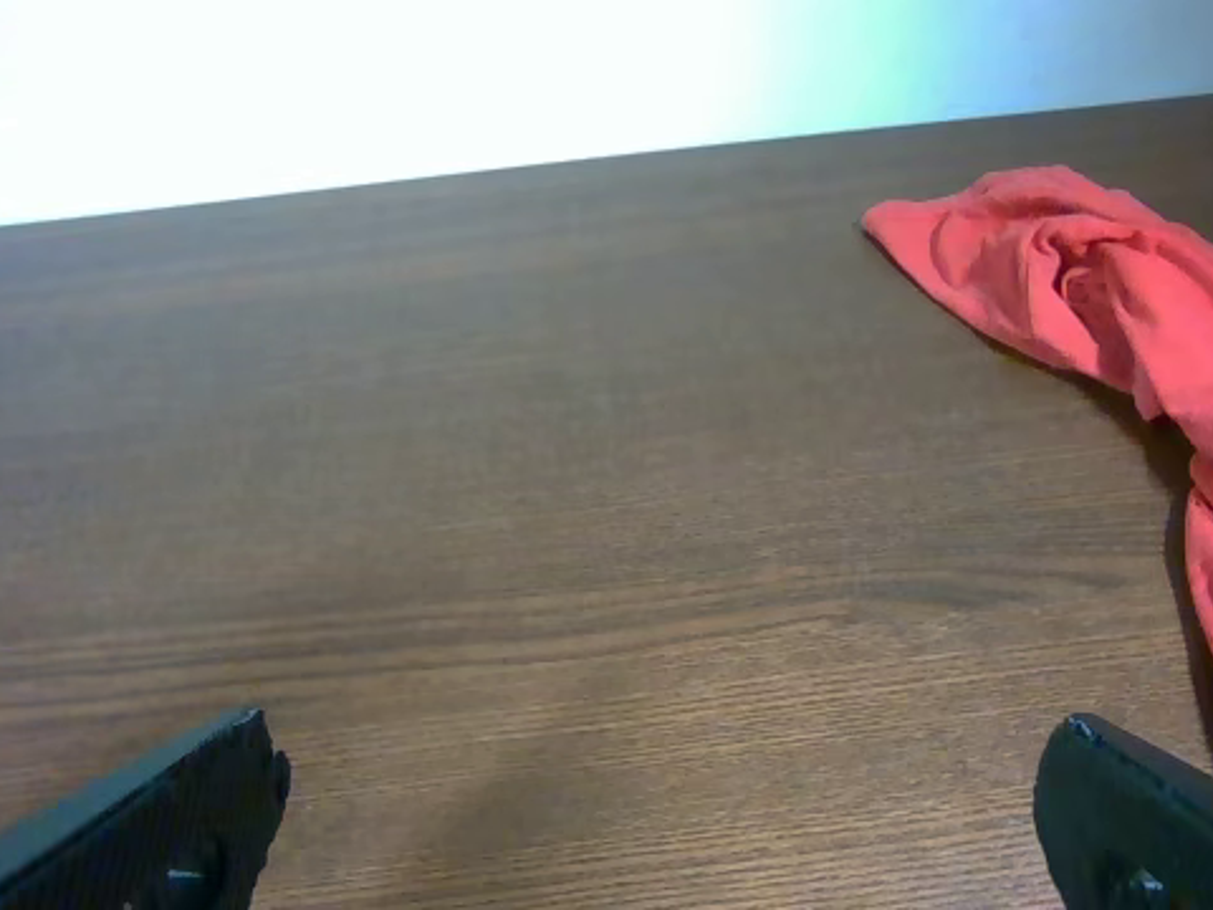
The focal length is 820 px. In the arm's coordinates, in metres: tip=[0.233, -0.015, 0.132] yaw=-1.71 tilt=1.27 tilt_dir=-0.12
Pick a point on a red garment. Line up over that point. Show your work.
Red garment: at (1087, 281)
Going straight down, the gripper lands: below the image
Gap right in the image ≈ 0.188 m
Gap up in the image ≈ 0.284 m
Image right, in the arm's axes = (cos(yaw), sin(yaw)) = (cos(-1.71), sin(-1.71)) = (-0.139, -0.990)
Image up, in the arm's axes = (-sin(yaw), cos(yaw)) = (0.990, -0.139)
Move = gap right · image right + gap up · image up = 0.188 · (-0.139, -0.990) + 0.284 · (0.990, -0.139) = (0.255, -0.226) m
New position = tip + move = (0.233, -0.015) + (0.255, -0.226) = (0.488, -0.241) m
Length of the move = √(0.255² + (-0.226)²) = 0.341 m
Lined up already (within 0.02 m)? 0.341 ≥ 0.02, so no
